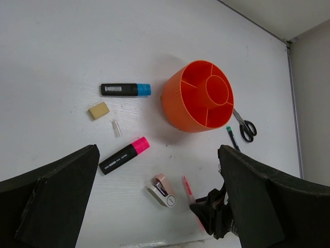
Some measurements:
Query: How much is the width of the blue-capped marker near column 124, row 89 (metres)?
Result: 0.027 m
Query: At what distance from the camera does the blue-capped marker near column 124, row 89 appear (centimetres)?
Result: 40.7 cm
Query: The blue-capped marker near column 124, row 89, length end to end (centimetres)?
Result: 10.6 cm
